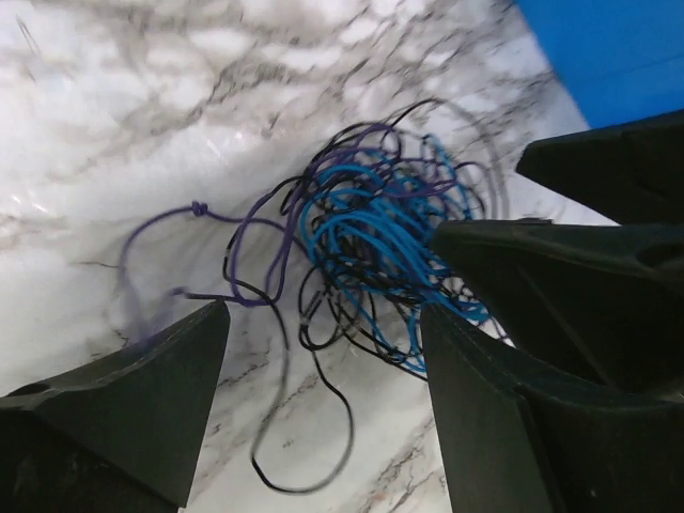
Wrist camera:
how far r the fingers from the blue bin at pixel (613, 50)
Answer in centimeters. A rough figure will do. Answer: 23 centimeters, roughly.
